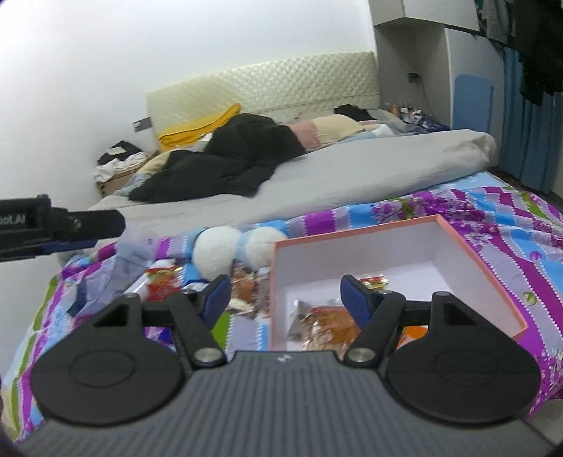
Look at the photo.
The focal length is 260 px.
Of point (84, 301) and point (495, 129), which is a longer way from the camera? Point (495, 129)
Of point (321, 298) and point (421, 64), which is a longer way from the camera? Point (421, 64)
Of point (499, 245) and point (409, 87), which is a longer way from the camera? Point (409, 87)
Estimate the camera's range to point (378, 238). Measure in mm. 478 millimeters
Find the real distance, not the image one, between point (378, 238) and point (84, 301). Measure in mm. 692 millimeters
